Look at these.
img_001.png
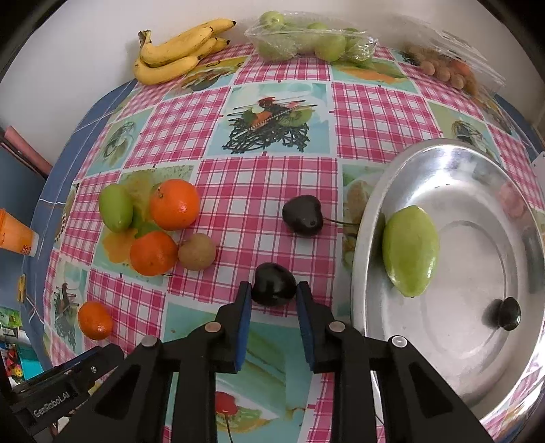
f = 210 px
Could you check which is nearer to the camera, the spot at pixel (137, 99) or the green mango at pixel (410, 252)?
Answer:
the green mango at pixel (410, 252)
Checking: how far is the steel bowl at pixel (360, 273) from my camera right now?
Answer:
0.097 meters
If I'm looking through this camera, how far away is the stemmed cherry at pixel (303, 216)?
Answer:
0.127 meters
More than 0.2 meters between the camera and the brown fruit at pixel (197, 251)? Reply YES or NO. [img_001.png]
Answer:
NO
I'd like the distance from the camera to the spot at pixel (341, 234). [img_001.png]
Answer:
0.138 meters
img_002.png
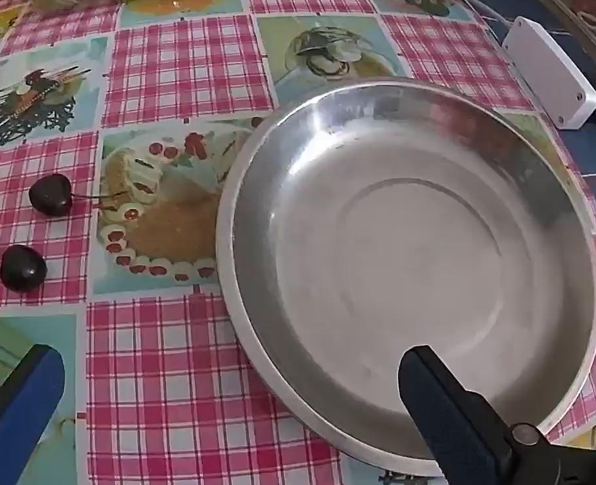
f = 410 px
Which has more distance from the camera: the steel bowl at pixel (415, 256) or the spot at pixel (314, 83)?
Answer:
the spot at pixel (314, 83)
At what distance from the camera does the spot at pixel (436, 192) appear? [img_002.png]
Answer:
0.248 meters
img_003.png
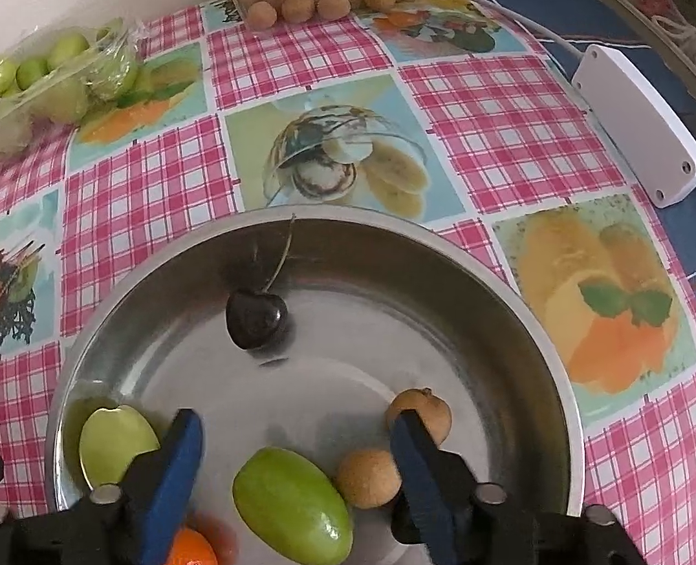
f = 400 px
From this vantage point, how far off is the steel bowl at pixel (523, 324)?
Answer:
0.146 meters
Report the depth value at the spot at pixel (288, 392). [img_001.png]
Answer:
0.108 meters
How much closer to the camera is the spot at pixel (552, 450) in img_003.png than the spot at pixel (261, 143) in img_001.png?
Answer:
0.040 meters
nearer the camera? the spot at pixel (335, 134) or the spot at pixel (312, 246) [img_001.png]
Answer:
the spot at pixel (312, 246)
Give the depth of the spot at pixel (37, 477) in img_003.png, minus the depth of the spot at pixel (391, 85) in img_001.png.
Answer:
-0.024 meters
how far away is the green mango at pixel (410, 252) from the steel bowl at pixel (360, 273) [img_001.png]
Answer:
0.032 meters
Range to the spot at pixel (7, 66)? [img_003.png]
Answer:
0.224 meters
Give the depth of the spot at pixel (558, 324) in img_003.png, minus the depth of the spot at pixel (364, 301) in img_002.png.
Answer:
-0.034 meters
